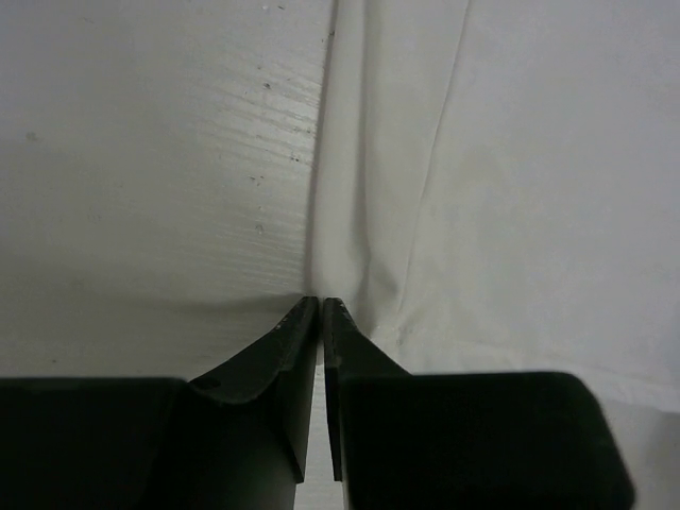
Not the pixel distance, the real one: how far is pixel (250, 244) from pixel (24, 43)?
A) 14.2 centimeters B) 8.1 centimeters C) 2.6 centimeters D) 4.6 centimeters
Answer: B
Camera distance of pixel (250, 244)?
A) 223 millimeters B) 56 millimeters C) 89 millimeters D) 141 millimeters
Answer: D
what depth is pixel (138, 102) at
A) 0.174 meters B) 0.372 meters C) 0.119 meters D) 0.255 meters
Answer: C
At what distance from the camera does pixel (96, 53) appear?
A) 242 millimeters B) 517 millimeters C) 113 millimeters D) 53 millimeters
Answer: C
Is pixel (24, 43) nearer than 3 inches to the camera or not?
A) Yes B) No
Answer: B
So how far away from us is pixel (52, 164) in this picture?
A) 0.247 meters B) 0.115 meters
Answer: B
